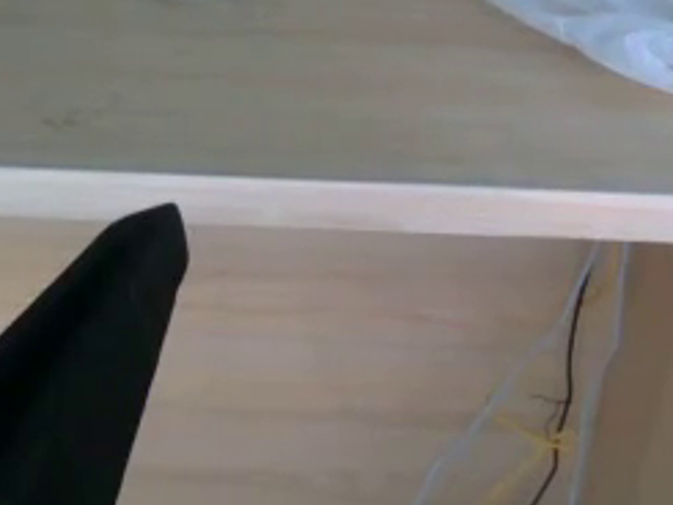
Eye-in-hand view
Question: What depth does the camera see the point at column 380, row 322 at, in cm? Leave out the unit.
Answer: 94.0

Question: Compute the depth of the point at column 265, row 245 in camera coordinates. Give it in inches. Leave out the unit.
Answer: 35.7

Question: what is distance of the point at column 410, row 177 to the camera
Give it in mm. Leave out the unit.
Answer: 274

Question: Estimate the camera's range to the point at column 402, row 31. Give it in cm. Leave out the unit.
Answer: 37.3

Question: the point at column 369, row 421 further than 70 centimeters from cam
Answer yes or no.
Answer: Yes

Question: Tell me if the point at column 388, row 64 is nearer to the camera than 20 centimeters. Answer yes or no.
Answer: No

